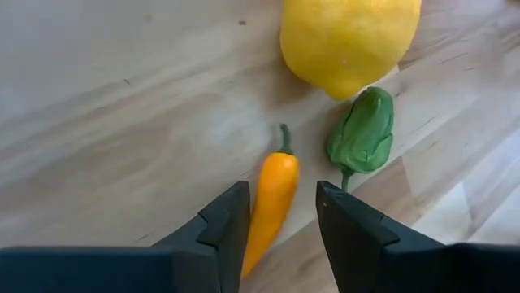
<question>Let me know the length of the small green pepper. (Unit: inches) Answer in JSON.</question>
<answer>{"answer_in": 1.6}</answer>
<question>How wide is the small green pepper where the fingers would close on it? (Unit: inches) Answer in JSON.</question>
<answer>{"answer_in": 1.0}</answer>
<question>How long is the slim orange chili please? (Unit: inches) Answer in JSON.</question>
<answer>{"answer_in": 2.1}</answer>
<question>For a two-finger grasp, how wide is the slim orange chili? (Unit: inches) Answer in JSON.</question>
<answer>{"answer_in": 0.6}</answer>
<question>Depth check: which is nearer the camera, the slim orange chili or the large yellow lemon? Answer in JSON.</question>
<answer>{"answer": "large yellow lemon"}</answer>
